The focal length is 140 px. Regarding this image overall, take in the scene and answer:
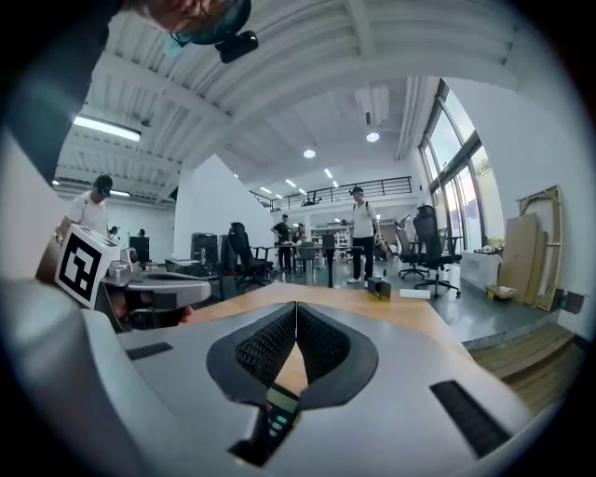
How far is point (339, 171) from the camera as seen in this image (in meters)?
6.201

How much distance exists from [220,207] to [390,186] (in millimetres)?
6428

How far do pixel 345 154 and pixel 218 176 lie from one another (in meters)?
5.386

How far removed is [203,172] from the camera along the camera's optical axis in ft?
9.696

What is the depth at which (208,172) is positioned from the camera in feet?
10.130

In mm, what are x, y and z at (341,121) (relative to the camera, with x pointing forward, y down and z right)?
(4231, -4183, 1584)

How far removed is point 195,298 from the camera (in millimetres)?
136

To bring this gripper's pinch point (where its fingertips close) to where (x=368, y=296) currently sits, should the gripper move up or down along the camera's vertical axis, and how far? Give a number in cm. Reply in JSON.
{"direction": "down", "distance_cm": 29.6}

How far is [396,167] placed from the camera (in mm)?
5052

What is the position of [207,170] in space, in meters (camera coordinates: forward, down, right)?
(3.060, -1.673, -2.351)

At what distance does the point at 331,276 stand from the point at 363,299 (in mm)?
1016

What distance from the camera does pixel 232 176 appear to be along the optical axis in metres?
3.933

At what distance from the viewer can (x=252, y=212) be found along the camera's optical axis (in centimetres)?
476.5

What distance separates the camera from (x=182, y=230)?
2.478 m

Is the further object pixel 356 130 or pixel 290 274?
pixel 356 130

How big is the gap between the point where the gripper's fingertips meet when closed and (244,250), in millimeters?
2129

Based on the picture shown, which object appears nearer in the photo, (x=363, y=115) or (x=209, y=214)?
(x=209, y=214)

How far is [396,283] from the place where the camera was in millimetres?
2246

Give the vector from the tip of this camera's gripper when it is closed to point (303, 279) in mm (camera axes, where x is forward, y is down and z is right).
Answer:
(2964, 964, 114)

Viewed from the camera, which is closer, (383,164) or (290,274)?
(290,274)

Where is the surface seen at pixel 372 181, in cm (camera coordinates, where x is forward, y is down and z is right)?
(554.5, -236.2, 324.1)

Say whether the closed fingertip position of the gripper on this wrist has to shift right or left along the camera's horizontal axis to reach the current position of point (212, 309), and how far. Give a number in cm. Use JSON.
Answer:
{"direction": "left", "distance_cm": 40.3}

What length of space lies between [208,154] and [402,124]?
18.886ft

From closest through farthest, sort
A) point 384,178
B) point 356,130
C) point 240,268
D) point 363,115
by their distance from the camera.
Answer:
point 240,268 → point 363,115 → point 356,130 → point 384,178

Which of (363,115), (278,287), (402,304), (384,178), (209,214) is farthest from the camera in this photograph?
(384,178)

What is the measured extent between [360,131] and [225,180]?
17.474 feet

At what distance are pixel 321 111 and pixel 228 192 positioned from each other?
421.0 centimetres
